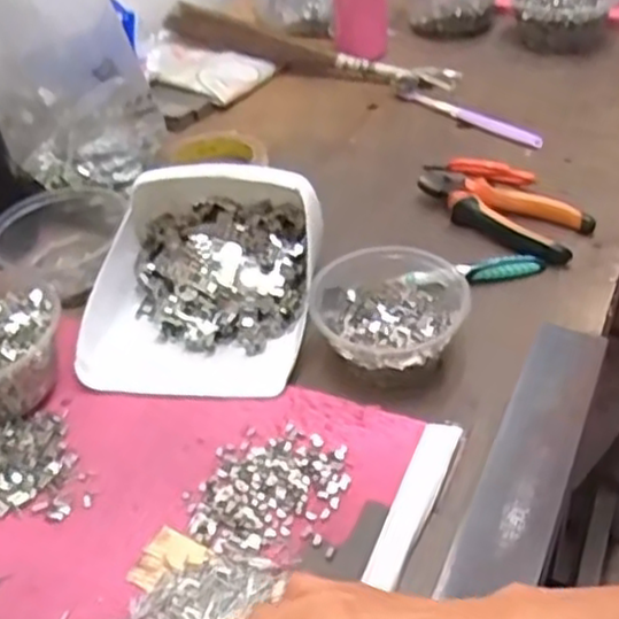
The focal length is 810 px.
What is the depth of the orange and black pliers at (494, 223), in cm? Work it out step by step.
Opposite edges: (421, 173), (591, 233)
True size parallel to the image plane ≈ 15.1 cm
Apparent size = sqrt((591 - 421)^2 + (233 - 173)^2) = 180 px
Depth = focal length * true size / apparent size = 810 * 15.1 / 180 = 68.0 cm
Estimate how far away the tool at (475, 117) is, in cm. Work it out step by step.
Opposite edges: (395, 86), (542, 146)
True size parallel to the image plane ≈ 16.4 cm
Apparent size = sqrt((542 - 395)^2 + (146 - 86)^2) = 159 px
Depth = focal length * true size / apparent size = 810 * 16.4 / 159 = 83.5 cm
